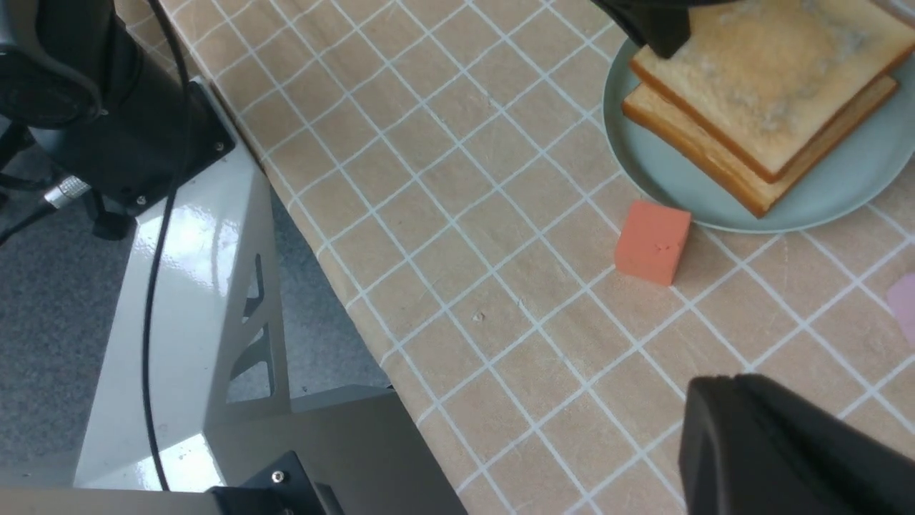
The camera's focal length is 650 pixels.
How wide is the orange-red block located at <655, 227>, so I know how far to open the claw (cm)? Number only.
3.5
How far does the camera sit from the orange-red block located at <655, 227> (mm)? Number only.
377
